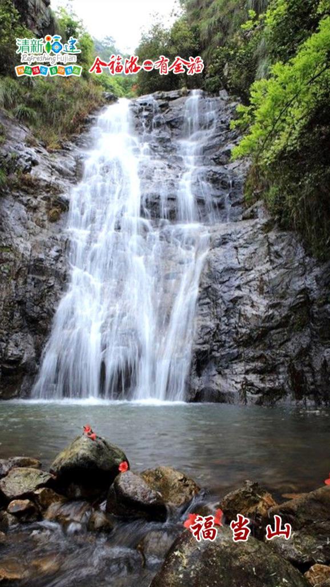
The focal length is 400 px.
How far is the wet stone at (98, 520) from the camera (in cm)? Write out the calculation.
Endpoints: (87, 525), (112, 525)
Real span ≈ 20.4 cm
Span in the image = 112 - 87 = 25 px
Distance from the camera = focal length · real span / span in the image = 400 · 20.4 / 25 = 326.4 cm
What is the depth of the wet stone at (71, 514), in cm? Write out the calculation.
Endpoints: (44, 515), (91, 513)
Real span ≈ 39.2 cm
Span in the image = √((91 - 44)² + (515 - 513)²) = 47 px
Distance from the camera = focal length · real span / span in the image = 400 · 39.2 / 47 = 333.6 cm
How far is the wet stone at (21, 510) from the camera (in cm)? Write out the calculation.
Endpoints: (6, 510), (38, 510)
Real span ≈ 26.7 cm
Span in the image = 38 - 6 = 32 px
Distance from the camera = focal length · real span / span in the image = 400 · 26.7 / 32 = 333.8 cm
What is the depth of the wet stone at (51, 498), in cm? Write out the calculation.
Endpoints: (38, 505), (62, 495)
Real span ≈ 22.1 cm
Span in the image = √((62 - 38)² + (505 - 495)²) = 26 px
Distance from the camera = focal length · real span / span in the image = 400 · 22.1 / 26 = 340.0 cm
